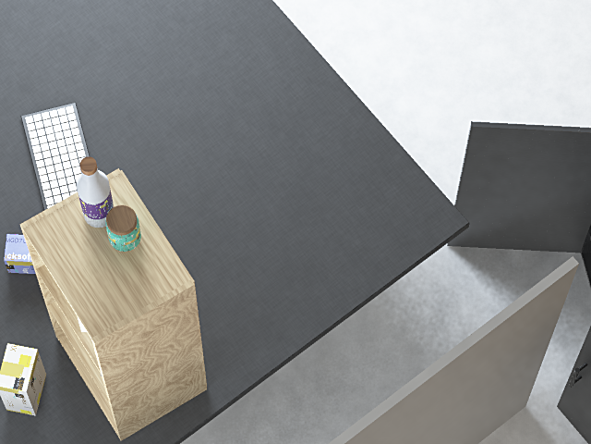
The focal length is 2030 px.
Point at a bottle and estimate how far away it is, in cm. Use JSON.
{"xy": [93, 193], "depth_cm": 371.7}
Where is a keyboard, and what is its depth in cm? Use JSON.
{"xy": [55, 151], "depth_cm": 461.4}
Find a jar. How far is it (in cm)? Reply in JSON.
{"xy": [123, 228], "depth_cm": 375.5}
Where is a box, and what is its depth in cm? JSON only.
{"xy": [21, 379], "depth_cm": 424.5}
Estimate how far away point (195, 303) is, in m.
3.908
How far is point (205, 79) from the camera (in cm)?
470.4
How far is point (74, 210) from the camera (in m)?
3.870
